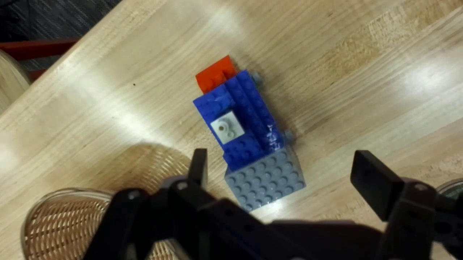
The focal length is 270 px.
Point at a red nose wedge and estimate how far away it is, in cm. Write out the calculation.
Location: (216, 74)
Edges: (198, 85), (233, 64)
Apparent span = sqrt((233 - 198)**2 + (85 - 64)**2) = 41 px
Actual span ~ 3.2 cm
Depth = focal length * actual span / apparent span = 270 * 3.2 / 41 = 21.1 cm
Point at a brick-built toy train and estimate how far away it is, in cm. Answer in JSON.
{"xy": [249, 123], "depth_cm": 18.9}
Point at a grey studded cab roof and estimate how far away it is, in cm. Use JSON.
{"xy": [266, 179], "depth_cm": 17.8}
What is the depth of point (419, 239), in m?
0.079
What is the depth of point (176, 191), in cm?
10.9
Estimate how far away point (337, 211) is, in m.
0.251
